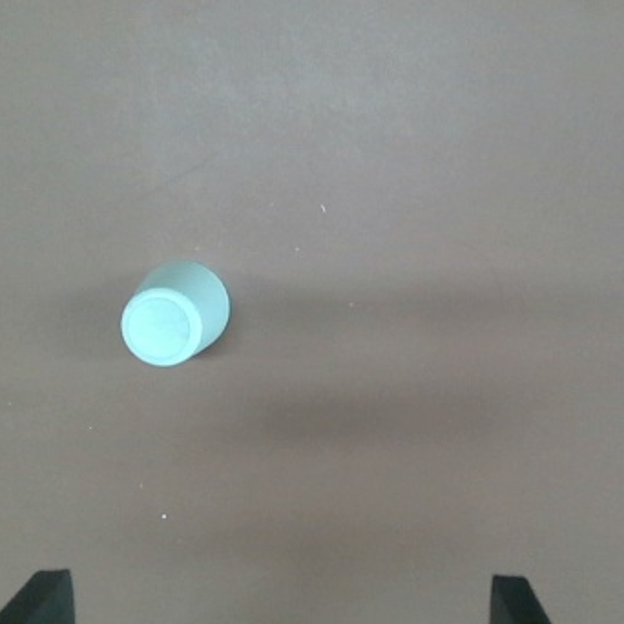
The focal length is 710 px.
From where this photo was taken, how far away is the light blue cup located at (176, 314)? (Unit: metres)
roughly 0.485 m

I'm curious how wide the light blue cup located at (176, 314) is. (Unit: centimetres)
roughly 6.3 cm

